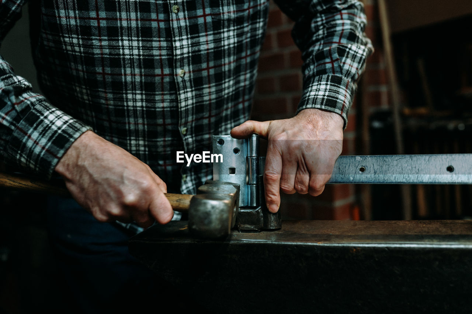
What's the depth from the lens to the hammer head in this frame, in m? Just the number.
0.582

